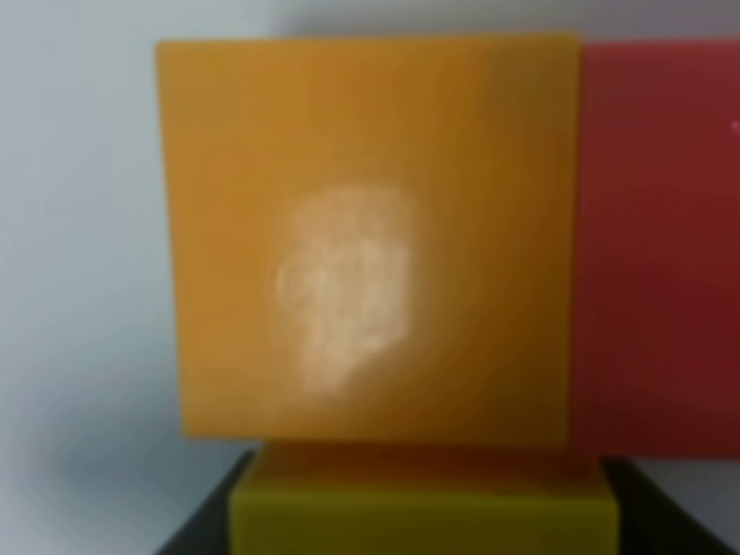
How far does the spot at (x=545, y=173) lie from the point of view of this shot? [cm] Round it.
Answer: 9 centimeters
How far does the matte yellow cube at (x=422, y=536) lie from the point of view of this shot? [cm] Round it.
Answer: 10 centimeters
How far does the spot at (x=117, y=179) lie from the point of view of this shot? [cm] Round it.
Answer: 13 centimeters
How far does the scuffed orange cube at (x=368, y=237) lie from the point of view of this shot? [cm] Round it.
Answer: 10 centimeters
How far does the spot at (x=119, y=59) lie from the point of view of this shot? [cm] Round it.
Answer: 12 centimeters
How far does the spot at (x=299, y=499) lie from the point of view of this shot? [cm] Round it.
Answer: 10 centimeters
